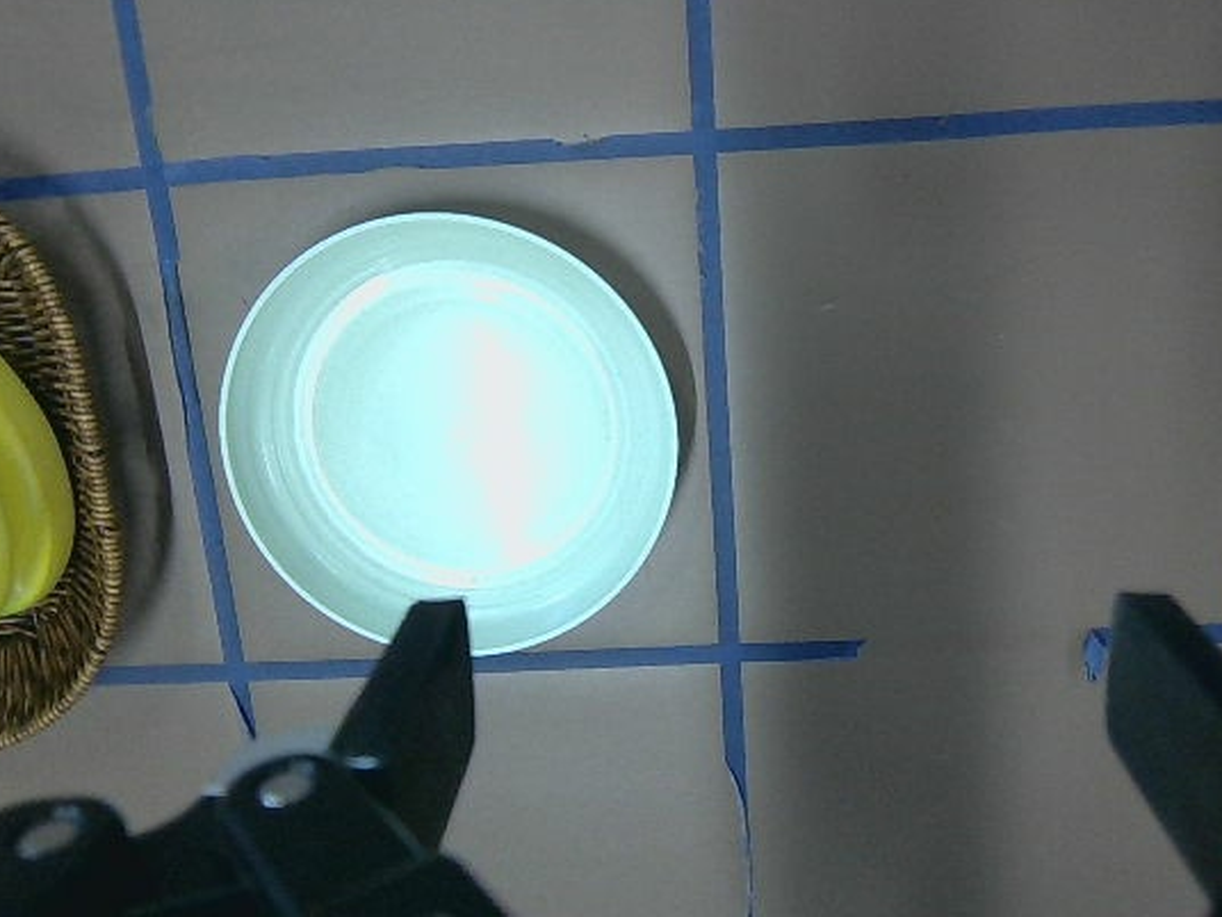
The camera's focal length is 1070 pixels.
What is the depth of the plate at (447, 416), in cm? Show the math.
True span: about 19.7 cm
Edge pixels: (221, 400), (675, 462)
Apparent span = sqrt((675 - 221)^2 + (462 - 400)^2) = 458 px
Depth = focal length * true span / apparent span = 1070 * 19.7 / 458 = 46.0 cm
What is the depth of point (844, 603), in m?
0.50
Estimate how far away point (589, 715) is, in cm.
51.3
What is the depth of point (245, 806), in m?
0.10
